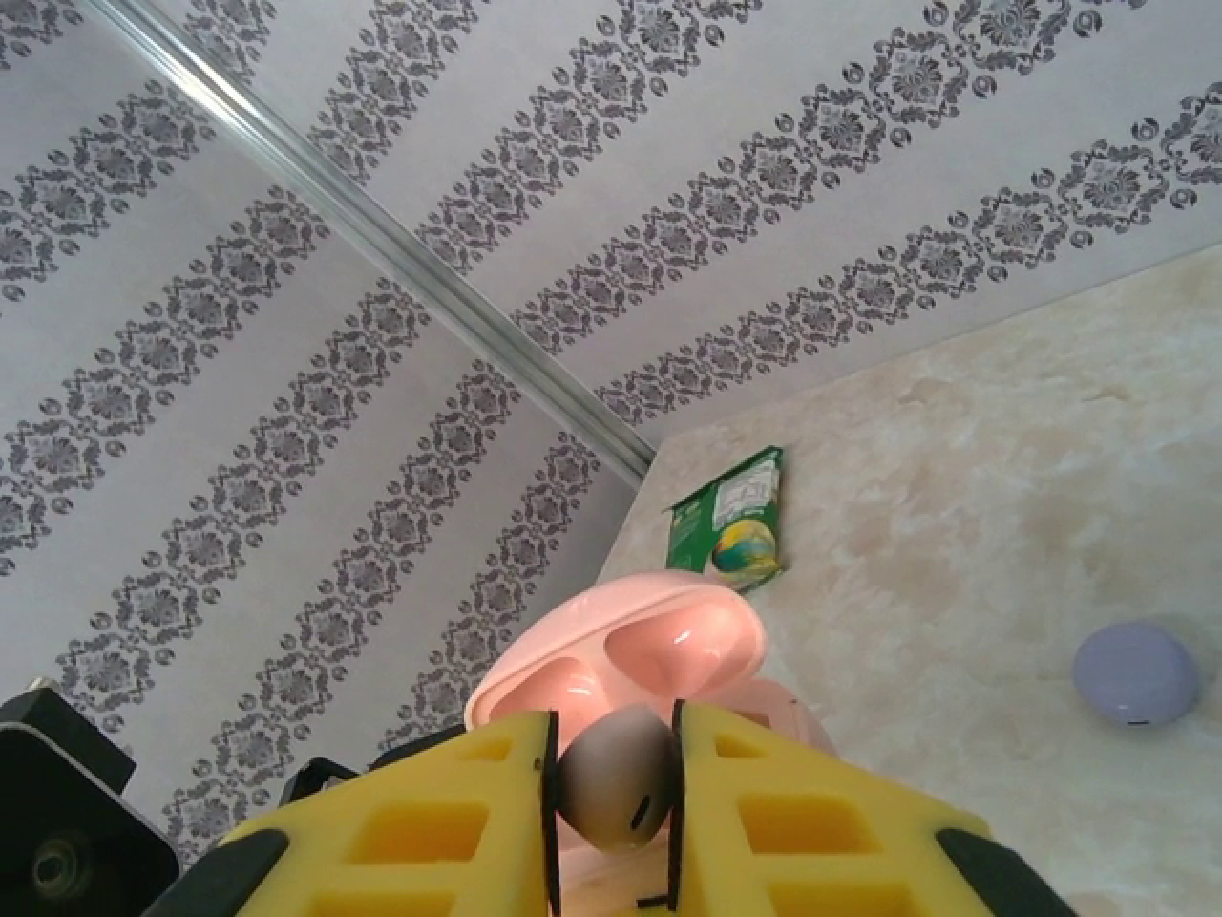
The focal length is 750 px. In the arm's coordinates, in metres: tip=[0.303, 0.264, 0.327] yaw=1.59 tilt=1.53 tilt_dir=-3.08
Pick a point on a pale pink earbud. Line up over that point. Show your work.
Pale pink earbud: at (615, 780)
Spot straight below the gripper: (616, 750)
Gap right in the picture ≈ 0.002 m
Gap up in the picture ≈ -0.007 m
Picture right, in the arm's axes = (cos(yaw), sin(yaw)) = (cos(1.59), sin(1.59)) = (-0.019, 1.000)
Picture up, in the arm's axes = (-sin(yaw), cos(yaw)) = (-1.000, -0.019)
Move = gap right × picture right + gap up × picture up = 0.002 × (-0.019, 1.000) + (-0.007) × (-1.000, -0.019) = (0.007, 0.002) m
Goal = tip + move = (0.303, 0.264) + (0.007, 0.002) = (0.310, 0.266) m
Distance to move = √(0.007² + 0.002²) = 0.007 m
Lined up already (within 0.02 m)? 0.007 < 0.02, so yes
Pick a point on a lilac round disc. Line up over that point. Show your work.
Lilac round disc: at (1137, 673)
Spot straight below the gripper: (616, 750)
Gap right in the picture ≈ 0.047 m
Gap up in the picture ≈ 0.185 m
Picture right, in the arm's axes = (cos(yaw), sin(yaw)) = (cos(1.59), sin(1.59)) = (-0.019, 1.000)
Picture up, in the arm's axes = (-sin(yaw), cos(yaw)) = (-1.000, -0.019)
Move = gap right × picture right + gap up × picture up = 0.047 × (-0.019, 1.000) + 0.185 × (-1.000, -0.019) = (-0.186, 0.043) m
Goal = tip + move = (0.303, 0.264) + (-0.186, 0.043) = (0.117, 0.307) m
Distance to move = √((-0.186)² + 0.043²) = 0.191 m
Lined up already (within 0.02 m)? 0.191 ≥ 0.02, so no
